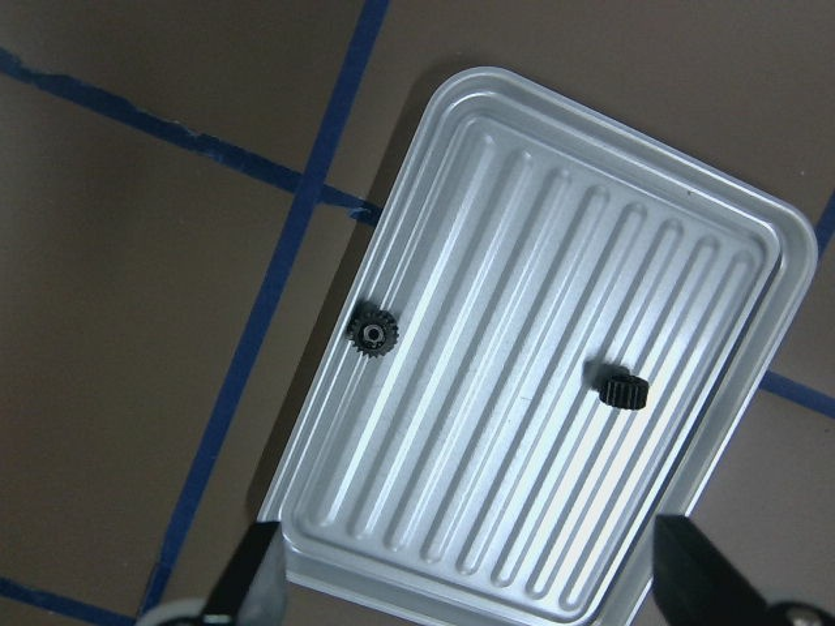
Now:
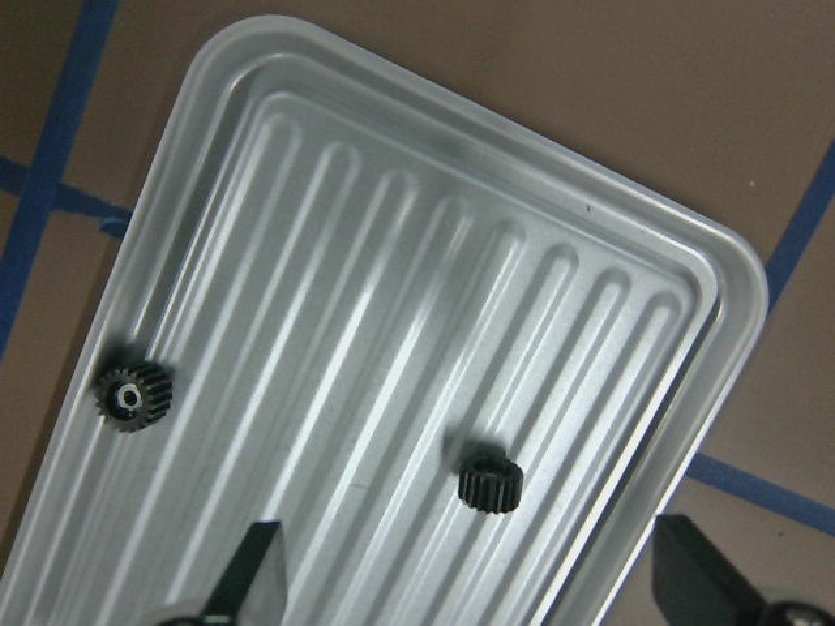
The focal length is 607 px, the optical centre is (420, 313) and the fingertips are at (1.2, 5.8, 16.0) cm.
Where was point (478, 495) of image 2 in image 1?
[619, 397]
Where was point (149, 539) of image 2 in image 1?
[374, 440]
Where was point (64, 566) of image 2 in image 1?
[311, 463]
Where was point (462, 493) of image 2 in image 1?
[605, 397]
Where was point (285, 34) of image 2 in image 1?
[489, 79]
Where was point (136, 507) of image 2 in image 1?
[366, 417]
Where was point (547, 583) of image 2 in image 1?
[659, 467]
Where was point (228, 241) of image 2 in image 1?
[440, 223]
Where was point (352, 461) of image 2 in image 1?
[520, 379]
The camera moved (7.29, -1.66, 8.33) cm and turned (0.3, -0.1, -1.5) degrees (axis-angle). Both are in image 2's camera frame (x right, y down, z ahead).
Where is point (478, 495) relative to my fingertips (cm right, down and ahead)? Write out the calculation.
Same point in image 1: (619, 397)
Lens distortion: small
With the camera's turn undone = (619, 397) rotated by (-0.3, 0.1, 1.5) degrees = (618, 405)
Parallax in x = 618 − 478 = 140 px
Pixels from centre = 618 − 420 = 198 px
Depth = (focal length × move right − pixels from centre × move ahead) / parallax = (607 × 7.29 − 198 × 8.33) / 140 = (4425.03 − 1649.34) / 140 = 2775.69 / 140 = 19.8 cm
Right of the camera = (x − centre x) × depth / focal length = (478 − 420) × 19.8 / 607 = 1.9 cm
Down from the camera = (y − centre y) × depth / focal length = (495 − 313) × 19.8 / 607 = 5.9 cm
From the fingertips = (right, down, depth) − fingertips = (1.9, 5.9, 19.8) − (1.2, 5.8, 16.0) = (0.7, 0.1, 3.8) cm
Between the fingers? no
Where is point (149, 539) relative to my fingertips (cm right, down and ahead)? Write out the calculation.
Same point in image 1: (374, 440)
Lens distortion: small
With the camera's turn undone = (374, 440) rotated by (-0.3, 0.1, 1.5) degrees = (372, 442)
Parallax in x = 372 − 149 = 223 px
Pixels from centre = 372 − 420 = -48 px
Depth = (focal length × move right − pixels from centre × move ahead) / parallax = (607 × 7.29 − (-48) × 8.33) / 223 = (4425.03 − (-399.84)) / 223 = 4824.87 / 223 = 21.6 cm
Right of the camera = (x − centre x) × depth / focal length = (149 − 420) × 21.6 / 607 = -9.6 cm
Down from the camera = (y − centre y) × depth / focal length = (539 − 313) × 21.6 / 607 = 8.0 cm
From the fingertips = (right, down, depth) − fingertips = (-9.6, 8.0, 21.6) − (1.2, 5.8, 16.0) = (-10.8, 2.2, 5.6) cm
Between the fingers? no
